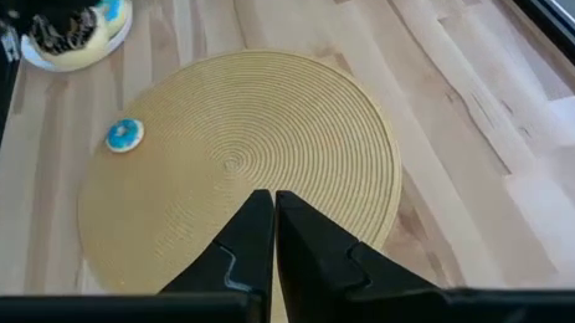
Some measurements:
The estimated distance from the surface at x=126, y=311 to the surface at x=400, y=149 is 44.0 centimeters.
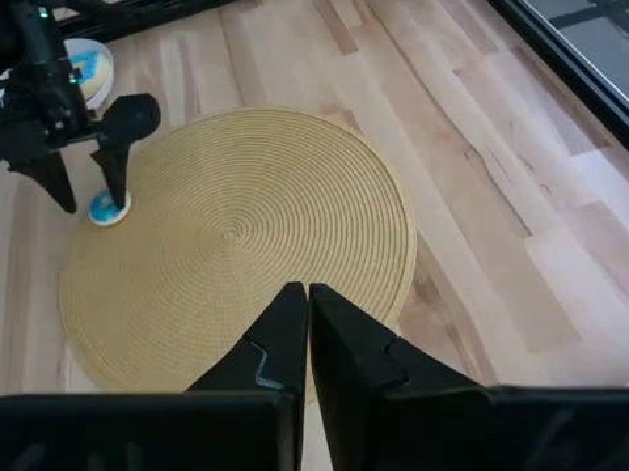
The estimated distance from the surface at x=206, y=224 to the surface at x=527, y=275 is 30.8 centimeters.
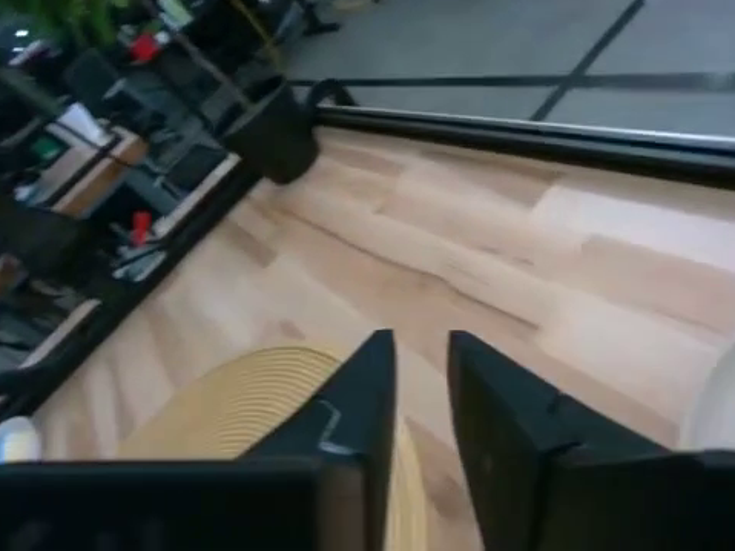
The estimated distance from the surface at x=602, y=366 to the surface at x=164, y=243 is 62.3 centimeters.
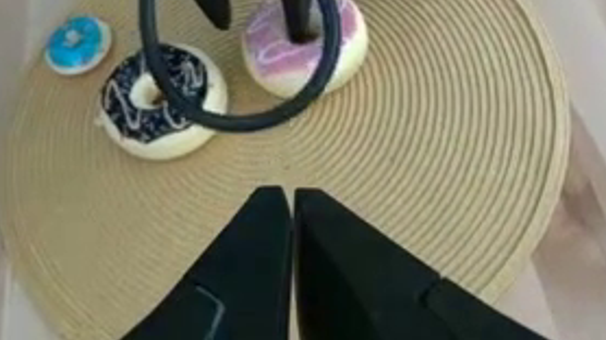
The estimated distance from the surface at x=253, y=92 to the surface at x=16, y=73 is 18.9 centimeters.
